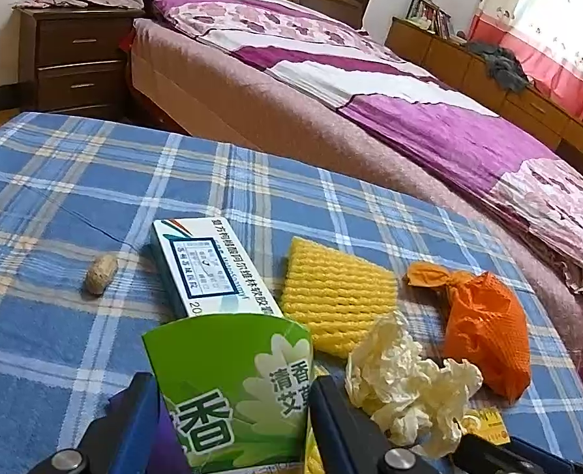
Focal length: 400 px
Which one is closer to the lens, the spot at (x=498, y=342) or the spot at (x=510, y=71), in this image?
the spot at (x=498, y=342)
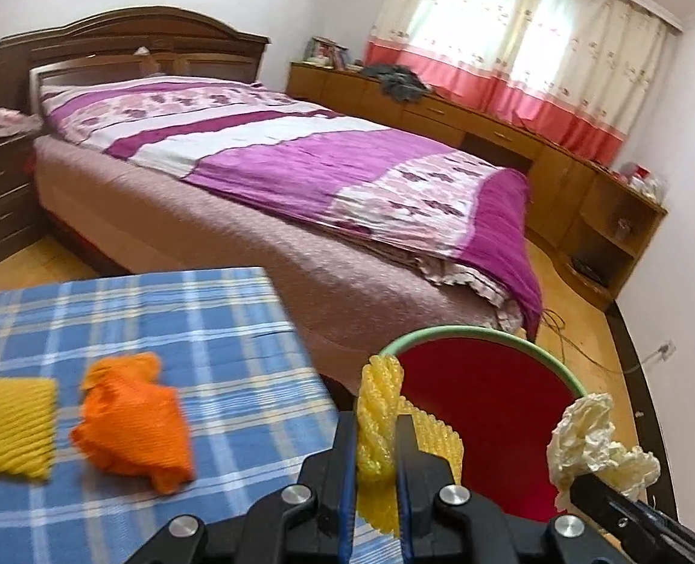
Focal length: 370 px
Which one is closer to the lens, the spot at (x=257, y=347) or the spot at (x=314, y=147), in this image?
the spot at (x=257, y=347)
